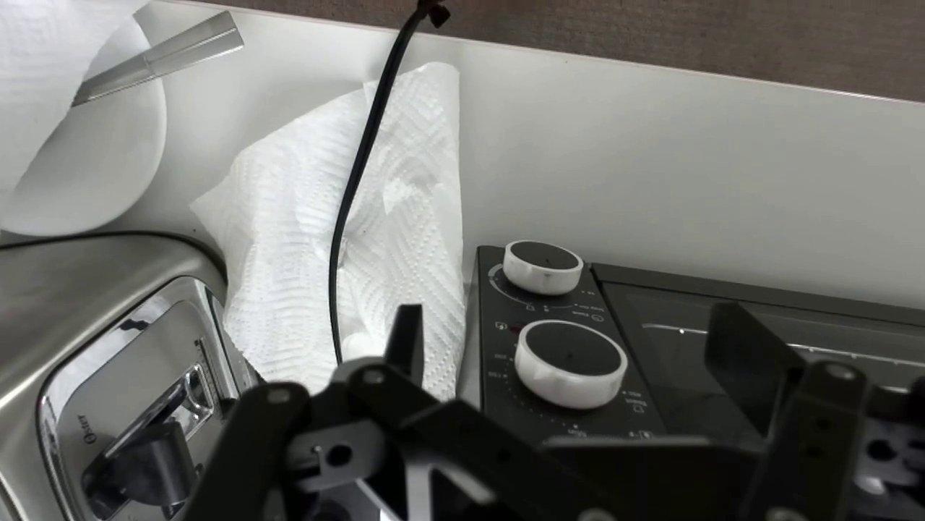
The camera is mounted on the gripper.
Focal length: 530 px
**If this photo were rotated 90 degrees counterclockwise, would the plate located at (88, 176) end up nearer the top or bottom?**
bottom

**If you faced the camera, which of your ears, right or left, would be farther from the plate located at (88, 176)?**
left

